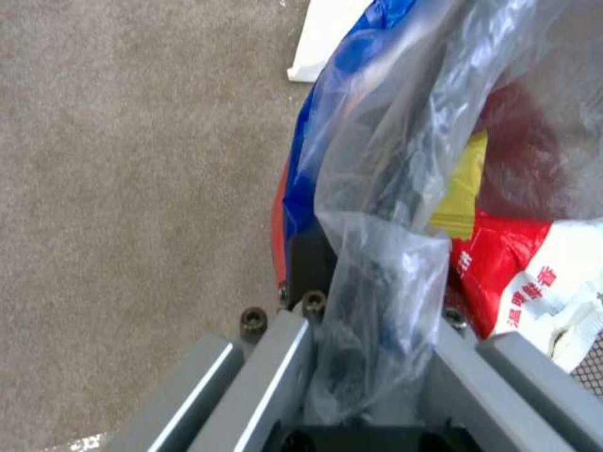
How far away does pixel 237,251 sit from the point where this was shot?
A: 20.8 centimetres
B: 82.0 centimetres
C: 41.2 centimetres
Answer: C
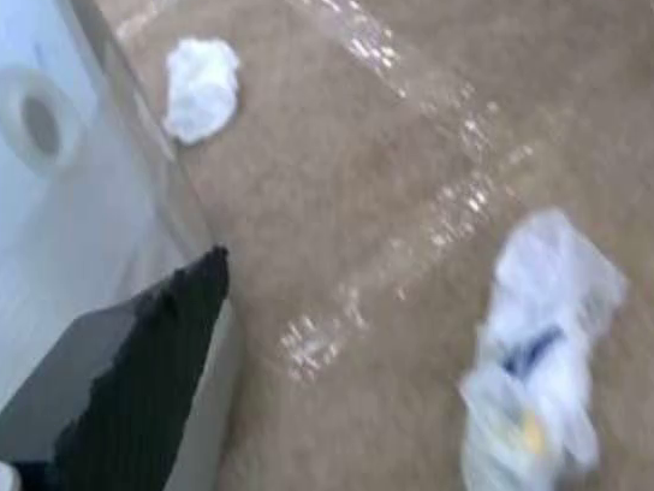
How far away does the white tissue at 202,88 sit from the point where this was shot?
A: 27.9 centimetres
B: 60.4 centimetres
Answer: B
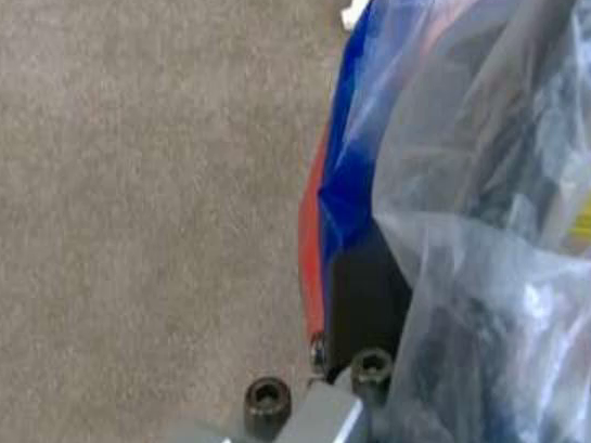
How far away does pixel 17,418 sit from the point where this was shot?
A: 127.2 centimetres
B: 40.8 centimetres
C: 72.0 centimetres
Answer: B
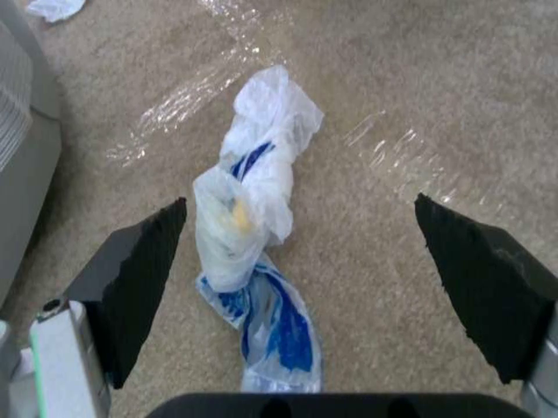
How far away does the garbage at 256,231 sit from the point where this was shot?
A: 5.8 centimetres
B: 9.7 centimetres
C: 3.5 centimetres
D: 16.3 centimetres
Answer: D
